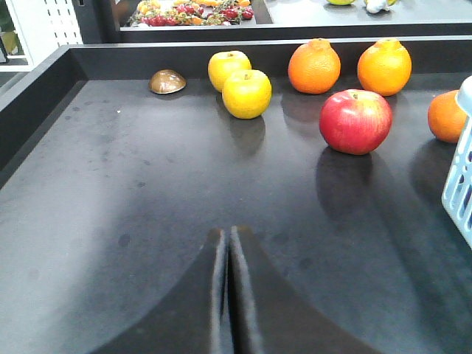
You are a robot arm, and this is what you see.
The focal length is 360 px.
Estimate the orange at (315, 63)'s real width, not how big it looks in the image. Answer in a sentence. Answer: I'd say 9.3 cm.
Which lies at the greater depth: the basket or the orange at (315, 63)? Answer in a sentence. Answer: The orange is farther.
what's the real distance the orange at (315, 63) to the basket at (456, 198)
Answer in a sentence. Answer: They're about 35.1 cm apart.
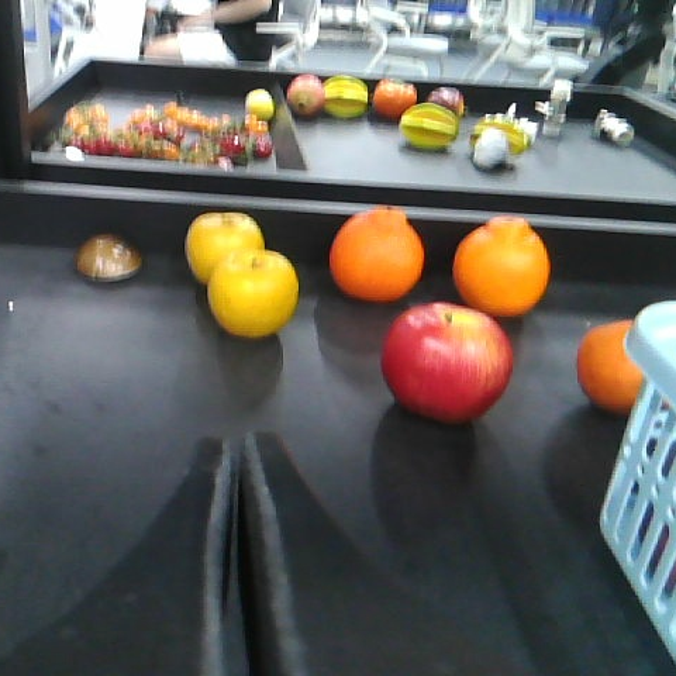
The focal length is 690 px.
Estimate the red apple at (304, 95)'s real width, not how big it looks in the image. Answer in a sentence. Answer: I'd say 8.1 cm.
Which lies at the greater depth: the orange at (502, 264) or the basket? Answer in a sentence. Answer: The orange is farther.
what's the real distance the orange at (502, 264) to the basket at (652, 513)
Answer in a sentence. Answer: They're about 35.1 cm apart.
